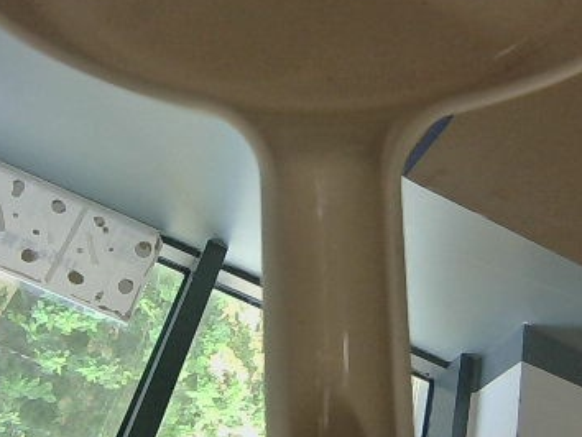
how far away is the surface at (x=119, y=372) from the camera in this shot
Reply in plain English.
The range from the camera to the surface at (x=119, y=372) is 2.07 meters.

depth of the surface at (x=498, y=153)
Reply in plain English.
The depth of the surface at (x=498, y=153) is 0.64 meters.

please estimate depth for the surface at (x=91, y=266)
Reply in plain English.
Measured from the camera, the surface at (x=91, y=266) is 2.14 meters away.

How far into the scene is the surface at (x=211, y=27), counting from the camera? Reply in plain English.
From the viewpoint of this photo, the surface at (x=211, y=27) is 0.21 meters away.

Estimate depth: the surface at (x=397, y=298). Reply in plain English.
The surface at (x=397, y=298) has a depth from the camera of 0.15 meters.

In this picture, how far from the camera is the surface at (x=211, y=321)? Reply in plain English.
In camera coordinates, the surface at (x=211, y=321) has a depth of 2.18 meters.

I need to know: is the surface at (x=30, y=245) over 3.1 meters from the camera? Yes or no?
No

